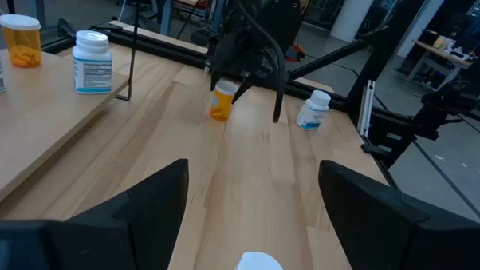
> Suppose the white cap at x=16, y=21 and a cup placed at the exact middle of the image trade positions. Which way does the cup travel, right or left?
left
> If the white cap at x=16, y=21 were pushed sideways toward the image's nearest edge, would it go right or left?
left
